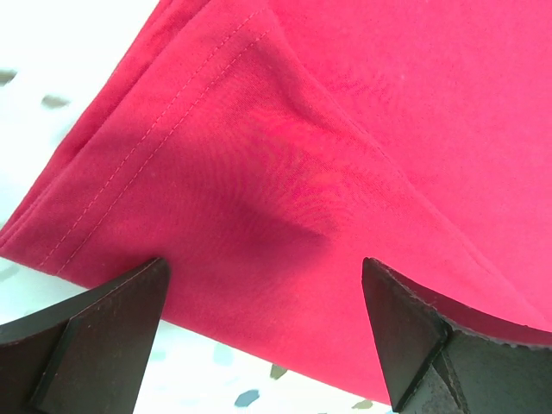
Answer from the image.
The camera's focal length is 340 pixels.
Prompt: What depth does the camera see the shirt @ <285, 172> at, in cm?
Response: about 14.8 centimeters

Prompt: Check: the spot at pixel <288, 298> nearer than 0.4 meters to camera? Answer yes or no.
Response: yes

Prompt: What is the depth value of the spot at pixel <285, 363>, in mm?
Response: about 188 millimeters

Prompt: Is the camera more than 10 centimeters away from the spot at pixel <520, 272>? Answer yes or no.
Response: yes

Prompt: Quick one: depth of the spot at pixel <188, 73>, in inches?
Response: about 5.0 inches

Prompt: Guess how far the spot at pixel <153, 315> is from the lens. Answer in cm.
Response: about 13.2 centimeters

